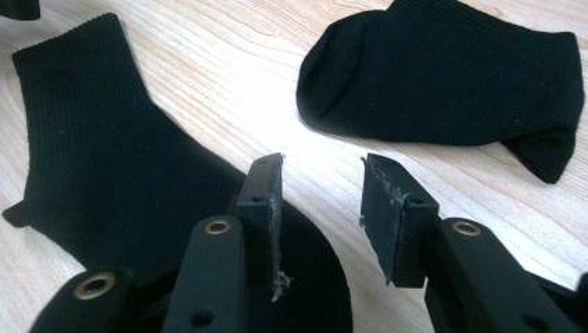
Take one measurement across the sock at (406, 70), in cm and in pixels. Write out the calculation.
Physical size ≈ 13.5 cm
Opposite edges: (312, 49), (580, 110)
Size in pixels = √((580 − 312)² + (110 − 49)²) = 275 px
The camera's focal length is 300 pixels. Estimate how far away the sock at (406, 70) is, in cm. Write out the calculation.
Distance from the camera = focal length × physical size ÷ size in pixels = 300 × 13.5 ÷ 275 = 14.7 cm
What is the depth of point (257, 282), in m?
0.08
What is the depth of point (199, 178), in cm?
15.5
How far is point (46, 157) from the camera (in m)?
0.17
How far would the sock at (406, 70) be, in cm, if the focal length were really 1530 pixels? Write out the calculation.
Distance from the camera = focal length × physical size ÷ size in pixels = 1530 × 13.5 ÷ 275 = 75.1 cm
